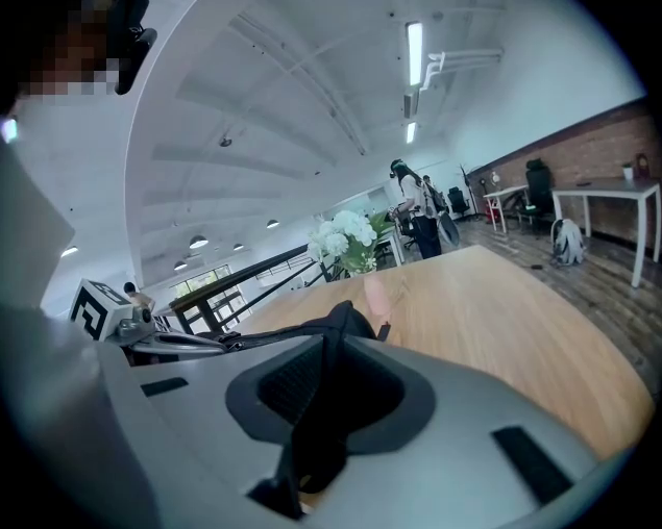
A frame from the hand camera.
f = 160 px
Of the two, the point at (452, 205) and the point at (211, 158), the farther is the point at (452, 205).
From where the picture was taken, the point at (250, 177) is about 3.85 meters away.
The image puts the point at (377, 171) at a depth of 4.85 meters.
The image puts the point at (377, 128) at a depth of 3.44 meters.
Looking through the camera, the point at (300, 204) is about 5.75 meters away.
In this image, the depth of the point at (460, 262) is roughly 0.47 meters.
